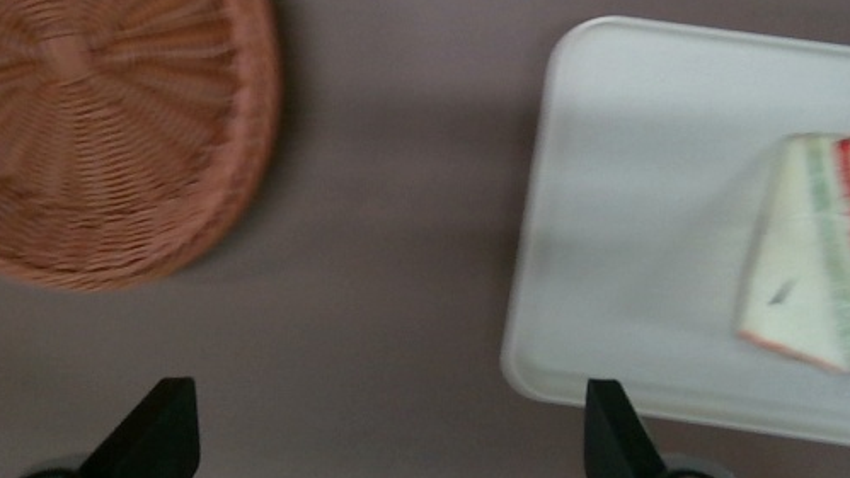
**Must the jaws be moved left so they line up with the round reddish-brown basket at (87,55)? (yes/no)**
Yes

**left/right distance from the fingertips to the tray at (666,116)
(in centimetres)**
Right 15.1 cm

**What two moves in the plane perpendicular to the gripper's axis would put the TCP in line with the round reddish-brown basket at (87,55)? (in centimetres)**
Left 21.7 cm / up 8.5 cm

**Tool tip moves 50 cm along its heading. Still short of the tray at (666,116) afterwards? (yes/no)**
No

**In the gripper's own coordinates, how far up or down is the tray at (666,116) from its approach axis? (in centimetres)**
Up 4.7 cm

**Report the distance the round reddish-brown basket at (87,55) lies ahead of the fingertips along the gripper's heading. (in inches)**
11.0 in

